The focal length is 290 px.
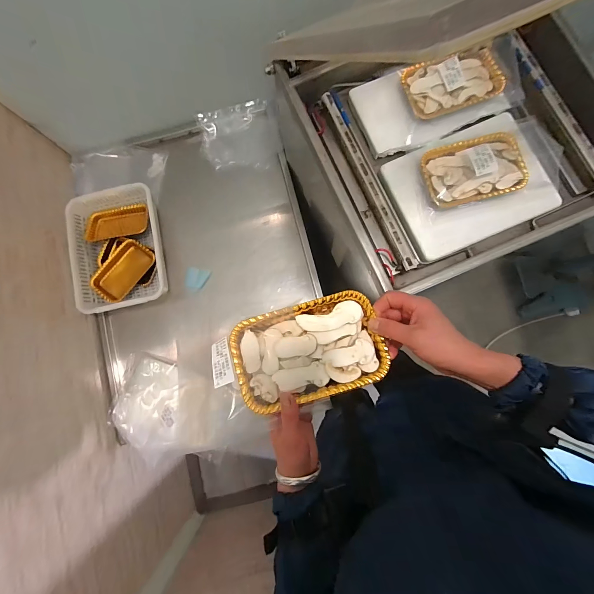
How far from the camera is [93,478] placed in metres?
0.726

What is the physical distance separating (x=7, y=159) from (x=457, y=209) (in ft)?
3.432

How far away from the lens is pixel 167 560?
866mm

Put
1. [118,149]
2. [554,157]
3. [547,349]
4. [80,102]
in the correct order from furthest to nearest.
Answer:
[547,349], [118,149], [80,102], [554,157]

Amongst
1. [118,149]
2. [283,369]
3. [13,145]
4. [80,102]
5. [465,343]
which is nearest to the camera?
[465,343]

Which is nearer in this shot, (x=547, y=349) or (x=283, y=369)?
(x=283, y=369)

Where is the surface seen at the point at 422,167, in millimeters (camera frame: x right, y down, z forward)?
(248, -255, 569)

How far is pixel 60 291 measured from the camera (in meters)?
0.770

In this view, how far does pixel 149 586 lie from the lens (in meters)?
0.792

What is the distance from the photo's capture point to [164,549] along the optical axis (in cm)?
87.6

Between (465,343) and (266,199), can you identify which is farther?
(266,199)

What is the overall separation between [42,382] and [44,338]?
107 millimetres

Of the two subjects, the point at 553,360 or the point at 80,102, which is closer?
the point at 80,102

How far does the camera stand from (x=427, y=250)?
0.568 m

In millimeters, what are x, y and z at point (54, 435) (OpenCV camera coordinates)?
(-551, 314, 658)

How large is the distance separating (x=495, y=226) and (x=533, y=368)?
378mm

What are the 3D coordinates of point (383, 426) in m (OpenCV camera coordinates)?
(0.150, 0.223, 0.501)

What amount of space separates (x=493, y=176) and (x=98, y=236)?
104.6cm

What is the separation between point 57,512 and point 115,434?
217 mm

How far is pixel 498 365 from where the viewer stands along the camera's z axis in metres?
0.300

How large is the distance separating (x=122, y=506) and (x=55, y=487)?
23.2 cm

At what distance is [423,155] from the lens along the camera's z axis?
1.865ft

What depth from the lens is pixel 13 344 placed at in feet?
2.072
